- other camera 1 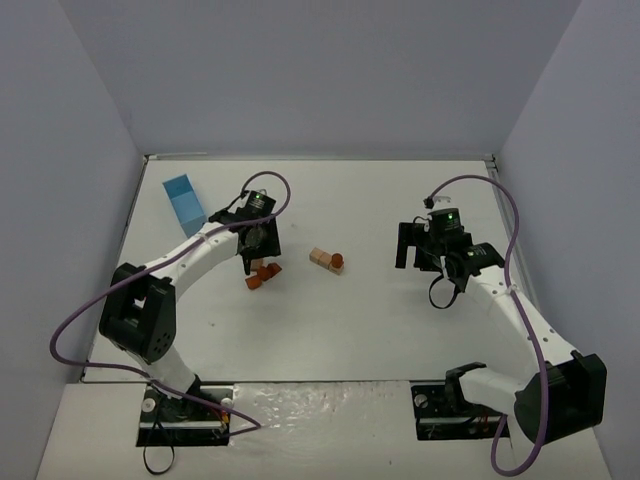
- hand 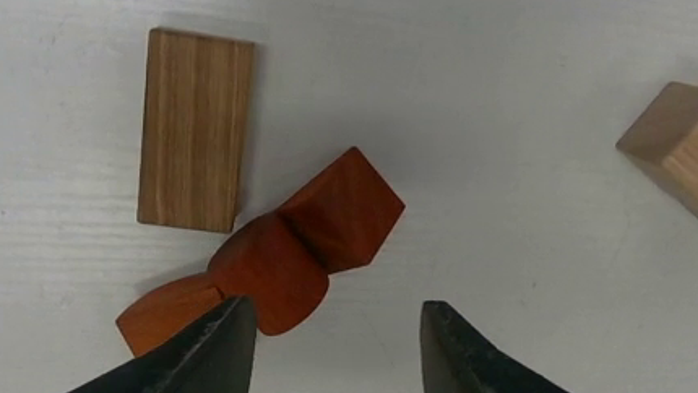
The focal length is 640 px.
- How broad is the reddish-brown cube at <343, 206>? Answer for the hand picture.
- 0.035 m.
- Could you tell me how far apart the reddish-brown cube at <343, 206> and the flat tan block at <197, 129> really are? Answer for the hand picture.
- 0.050 m.
